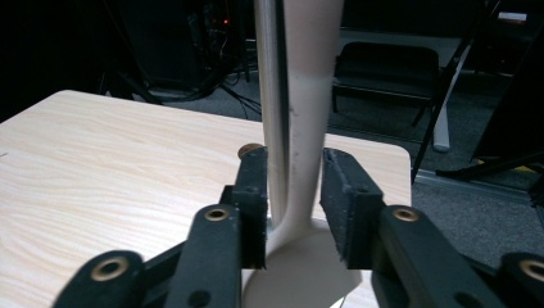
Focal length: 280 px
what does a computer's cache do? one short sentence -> It keeps frequently used data close by so it can be accessed faster.
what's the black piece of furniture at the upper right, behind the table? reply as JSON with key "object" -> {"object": "chair"}
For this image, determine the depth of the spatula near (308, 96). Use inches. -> The depth is 3.3 in.
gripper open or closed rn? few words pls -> closed on an object
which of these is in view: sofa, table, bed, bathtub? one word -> Table
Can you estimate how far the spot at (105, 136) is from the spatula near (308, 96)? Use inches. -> About 21.7 in.
